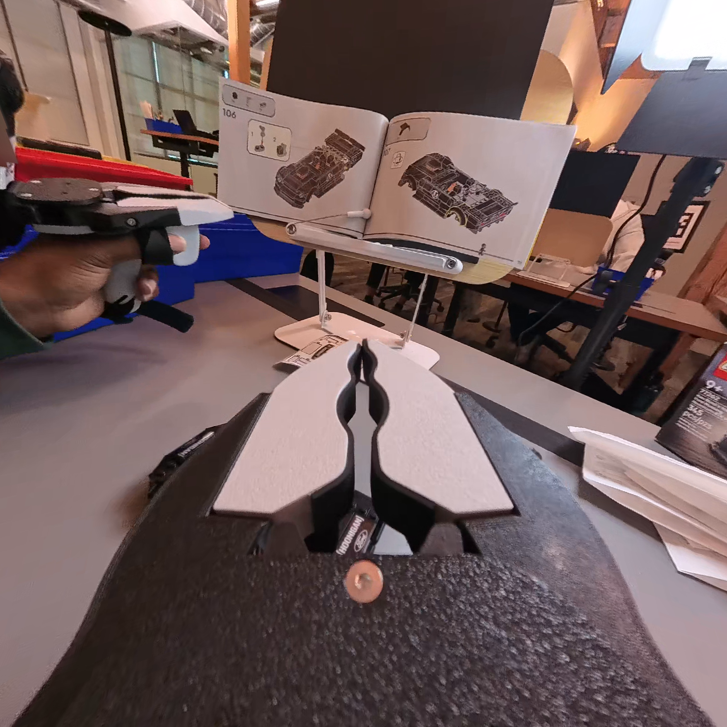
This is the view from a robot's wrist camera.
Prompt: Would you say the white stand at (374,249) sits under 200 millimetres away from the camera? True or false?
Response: false

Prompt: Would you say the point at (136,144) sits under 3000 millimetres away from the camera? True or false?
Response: false

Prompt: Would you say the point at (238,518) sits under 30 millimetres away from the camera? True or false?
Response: false

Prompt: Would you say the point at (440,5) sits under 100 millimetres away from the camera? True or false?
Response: false

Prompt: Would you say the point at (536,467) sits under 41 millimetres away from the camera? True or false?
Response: false

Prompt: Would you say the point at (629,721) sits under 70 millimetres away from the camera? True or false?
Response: true

